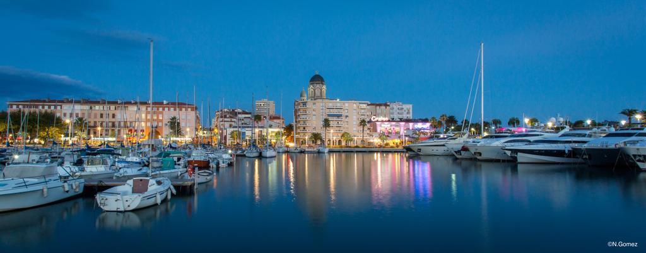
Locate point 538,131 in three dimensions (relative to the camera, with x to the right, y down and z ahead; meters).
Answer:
(31.43, 0.74, 62.06)

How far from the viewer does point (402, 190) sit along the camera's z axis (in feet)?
101

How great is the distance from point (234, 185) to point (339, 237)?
18.2 metres

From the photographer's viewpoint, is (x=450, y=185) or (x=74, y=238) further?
(x=450, y=185)

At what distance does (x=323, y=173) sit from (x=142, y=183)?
25.0 meters

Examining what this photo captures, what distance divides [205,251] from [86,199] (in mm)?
13599

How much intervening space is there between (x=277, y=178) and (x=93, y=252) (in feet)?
80.9

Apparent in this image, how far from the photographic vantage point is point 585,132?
5375 centimetres

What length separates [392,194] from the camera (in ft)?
94.9

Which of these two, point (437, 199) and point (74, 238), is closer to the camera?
point (74, 238)

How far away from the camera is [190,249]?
15.9m

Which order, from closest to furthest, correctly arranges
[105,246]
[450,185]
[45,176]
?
1. [105,246]
2. [45,176]
3. [450,185]

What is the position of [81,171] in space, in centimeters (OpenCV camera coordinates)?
(-1723, 324, 3038)

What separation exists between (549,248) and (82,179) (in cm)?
2541

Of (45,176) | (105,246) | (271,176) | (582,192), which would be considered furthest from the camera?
(271,176)

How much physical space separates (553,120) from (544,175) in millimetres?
44433

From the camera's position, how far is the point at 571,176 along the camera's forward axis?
38.5 meters

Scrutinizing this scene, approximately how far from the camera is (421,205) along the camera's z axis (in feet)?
81.4

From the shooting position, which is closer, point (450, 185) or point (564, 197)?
point (564, 197)

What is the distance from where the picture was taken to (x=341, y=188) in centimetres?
3209

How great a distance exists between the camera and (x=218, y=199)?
26641mm

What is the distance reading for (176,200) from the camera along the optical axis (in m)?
25.2

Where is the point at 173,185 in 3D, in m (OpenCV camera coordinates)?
(-9.68, 3.85, 27.59)
